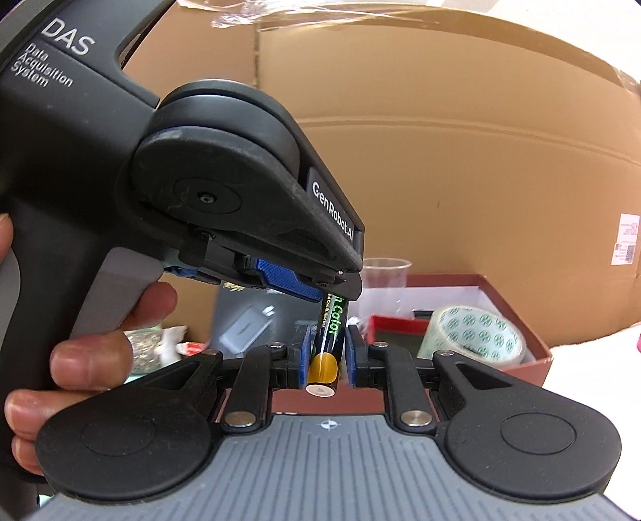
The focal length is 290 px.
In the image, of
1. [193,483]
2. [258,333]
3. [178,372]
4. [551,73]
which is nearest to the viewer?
[193,483]

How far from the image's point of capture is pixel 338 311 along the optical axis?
149mm

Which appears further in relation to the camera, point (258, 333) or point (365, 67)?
point (365, 67)

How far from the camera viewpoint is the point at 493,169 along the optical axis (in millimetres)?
320

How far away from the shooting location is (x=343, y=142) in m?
0.324

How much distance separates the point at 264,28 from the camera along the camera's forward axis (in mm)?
286

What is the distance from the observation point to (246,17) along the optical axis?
0.279 m

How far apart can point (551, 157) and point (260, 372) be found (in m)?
0.431

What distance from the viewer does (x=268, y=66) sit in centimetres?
30.1

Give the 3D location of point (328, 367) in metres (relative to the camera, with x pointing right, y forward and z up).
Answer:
(-0.001, 0.124, -0.047)

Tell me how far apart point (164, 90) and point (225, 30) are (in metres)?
0.112

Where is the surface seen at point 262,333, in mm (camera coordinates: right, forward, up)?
(-52, 225, -57)

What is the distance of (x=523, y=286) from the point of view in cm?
36.2

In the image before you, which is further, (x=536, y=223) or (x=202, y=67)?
(x=536, y=223)

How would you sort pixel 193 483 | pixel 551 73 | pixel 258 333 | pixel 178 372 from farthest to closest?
pixel 551 73 > pixel 258 333 > pixel 178 372 > pixel 193 483

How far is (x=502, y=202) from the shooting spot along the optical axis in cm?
33.1

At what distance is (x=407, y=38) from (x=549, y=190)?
0.273 m

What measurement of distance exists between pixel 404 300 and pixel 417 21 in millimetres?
357

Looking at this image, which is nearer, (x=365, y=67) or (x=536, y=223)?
(x=365, y=67)

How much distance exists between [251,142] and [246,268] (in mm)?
100

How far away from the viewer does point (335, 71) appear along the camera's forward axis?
0.301 meters

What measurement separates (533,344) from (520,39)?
39.2cm

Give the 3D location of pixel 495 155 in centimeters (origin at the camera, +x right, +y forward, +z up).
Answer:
(20.7, 31.5, 13.0)
